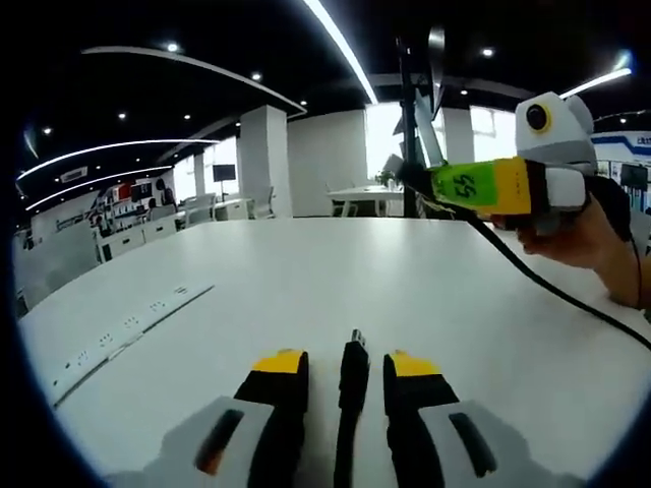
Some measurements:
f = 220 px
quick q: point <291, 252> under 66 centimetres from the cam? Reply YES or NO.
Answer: YES
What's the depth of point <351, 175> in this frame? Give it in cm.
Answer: approx. 481.4 centimetres
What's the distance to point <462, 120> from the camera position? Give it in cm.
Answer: approx. 356.3 centimetres
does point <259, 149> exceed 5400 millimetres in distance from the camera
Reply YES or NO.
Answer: NO
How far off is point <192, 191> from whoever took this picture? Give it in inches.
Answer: approx. 218.8 inches
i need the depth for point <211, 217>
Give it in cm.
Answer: approx. 219.7 centimetres
